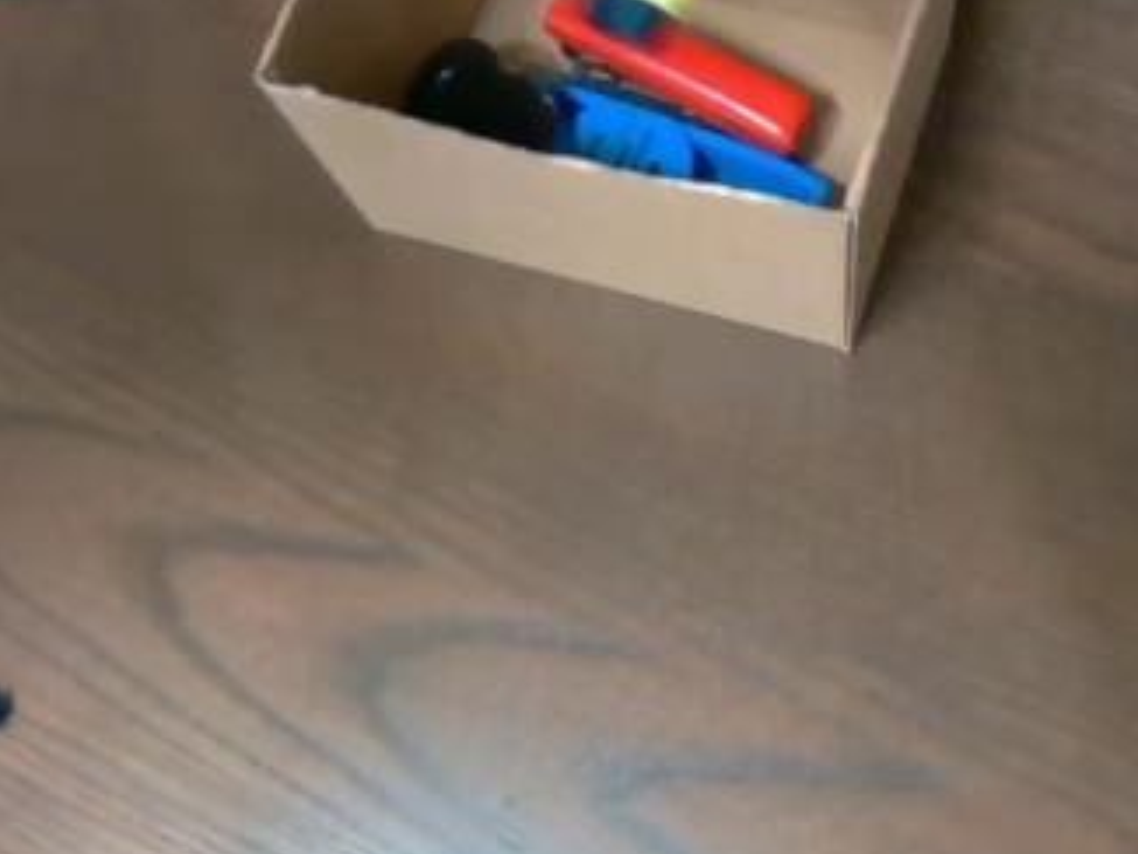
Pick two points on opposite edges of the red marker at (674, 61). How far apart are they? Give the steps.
Real span ≈ 10.3 cm
Edge pixels: (555, 0), (807, 130)
Span in pixels = √((807 − 555)² + (130 − 0)²) = 284 px
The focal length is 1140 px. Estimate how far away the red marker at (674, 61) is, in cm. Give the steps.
Distance = focal length × real span / span in pixels = 1140 × 10.3 / 284 = 41.3 cm
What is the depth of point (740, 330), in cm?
41.7
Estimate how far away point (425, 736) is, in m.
0.40
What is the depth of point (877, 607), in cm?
39.0
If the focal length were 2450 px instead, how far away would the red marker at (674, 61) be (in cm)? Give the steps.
Distance = focal length × real span / span in pixels = 2450 × 10.3 / 284 = 88.9 cm
